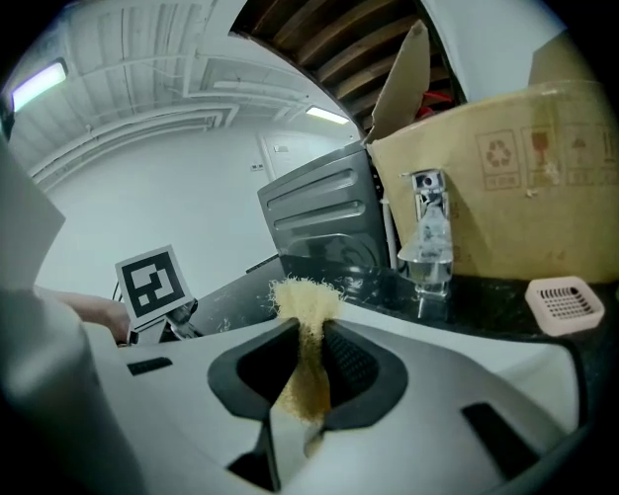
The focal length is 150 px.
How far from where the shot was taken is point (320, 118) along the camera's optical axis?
110.80 inches

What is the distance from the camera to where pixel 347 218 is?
0.456 meters

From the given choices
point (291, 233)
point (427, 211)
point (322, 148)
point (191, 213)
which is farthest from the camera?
point (322, 148)

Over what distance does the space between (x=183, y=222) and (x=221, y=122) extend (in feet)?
4.995

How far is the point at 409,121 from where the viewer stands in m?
0.153

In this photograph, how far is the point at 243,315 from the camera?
279mm

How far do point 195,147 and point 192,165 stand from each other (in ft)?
0.887

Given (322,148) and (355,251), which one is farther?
(322,148)

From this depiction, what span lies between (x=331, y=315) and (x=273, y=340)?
0.045 meters

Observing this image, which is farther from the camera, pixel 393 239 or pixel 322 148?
pixel 322 148

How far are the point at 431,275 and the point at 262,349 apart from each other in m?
0.221

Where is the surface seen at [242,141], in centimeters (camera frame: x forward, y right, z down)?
(191.7, -103.1, -163.1)

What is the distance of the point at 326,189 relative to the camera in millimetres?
451

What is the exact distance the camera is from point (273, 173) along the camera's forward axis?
7.582 feet

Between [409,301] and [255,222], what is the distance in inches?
88.55

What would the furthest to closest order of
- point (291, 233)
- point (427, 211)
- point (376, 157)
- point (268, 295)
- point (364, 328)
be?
point (291, 233)
point (268, 295)
point (376, 157)
point (427, 211)
point (364, 328)

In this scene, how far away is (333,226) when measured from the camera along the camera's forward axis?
495 millimetres

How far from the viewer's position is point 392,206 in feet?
0.817

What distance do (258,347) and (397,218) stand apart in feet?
0.930

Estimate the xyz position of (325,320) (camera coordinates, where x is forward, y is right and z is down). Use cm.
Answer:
(9.7, 1.1, 5.1)

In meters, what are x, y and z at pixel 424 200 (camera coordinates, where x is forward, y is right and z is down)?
(0.149, 0.138, -0.057)

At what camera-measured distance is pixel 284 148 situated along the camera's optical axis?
2.395 metres

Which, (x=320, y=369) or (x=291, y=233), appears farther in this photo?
(x=291, y=233)
